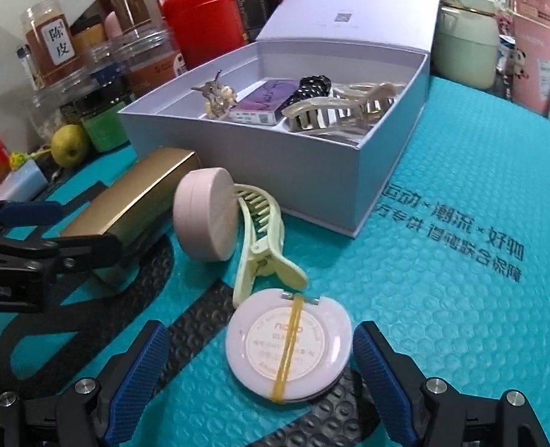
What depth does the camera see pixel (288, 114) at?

~23 centimeters

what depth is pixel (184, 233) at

~14 centimeters

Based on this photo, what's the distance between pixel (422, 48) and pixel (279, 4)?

~23 centimeters

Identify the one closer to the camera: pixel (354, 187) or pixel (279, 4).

Pixel (354, 187)

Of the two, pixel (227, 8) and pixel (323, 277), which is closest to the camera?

Pixel (323, 277)

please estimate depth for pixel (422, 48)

~25 centimeters

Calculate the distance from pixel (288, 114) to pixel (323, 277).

~14 centimeters

